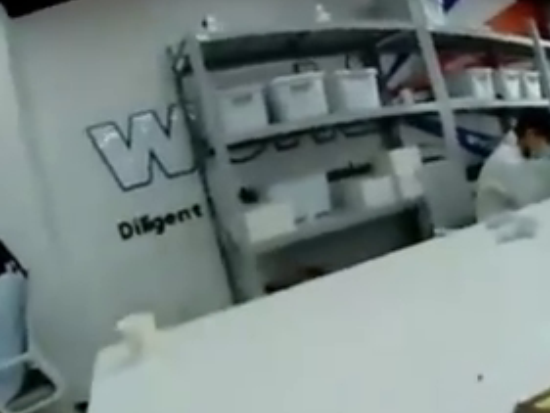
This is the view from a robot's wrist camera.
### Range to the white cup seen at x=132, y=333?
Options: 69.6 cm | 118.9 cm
69.6 cm

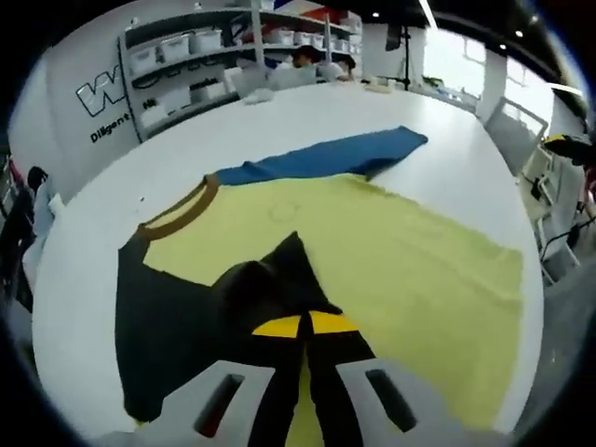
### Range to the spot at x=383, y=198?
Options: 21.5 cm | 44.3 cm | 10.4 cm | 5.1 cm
21.5 cm

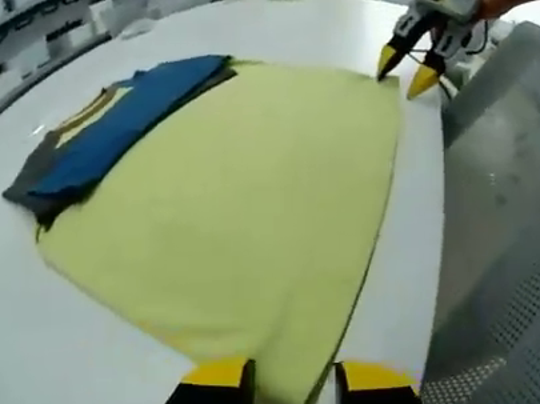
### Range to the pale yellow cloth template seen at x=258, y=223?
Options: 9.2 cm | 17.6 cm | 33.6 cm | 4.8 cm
17.6 cm

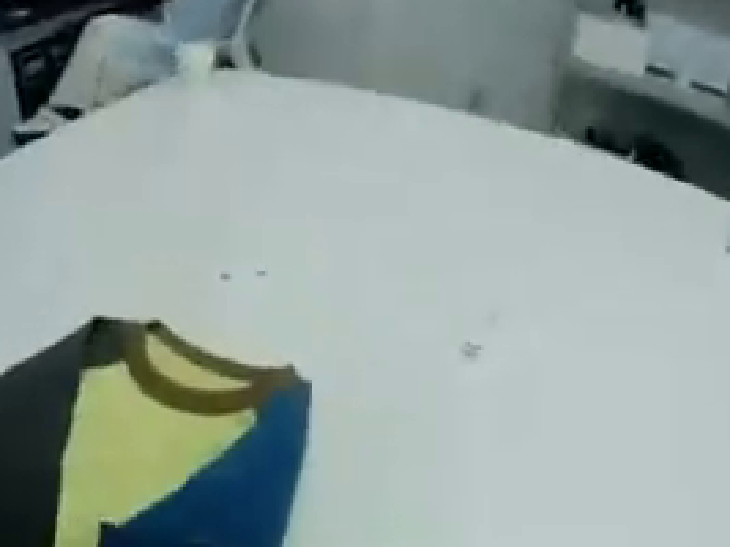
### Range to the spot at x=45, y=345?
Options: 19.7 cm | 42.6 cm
42.6 cm

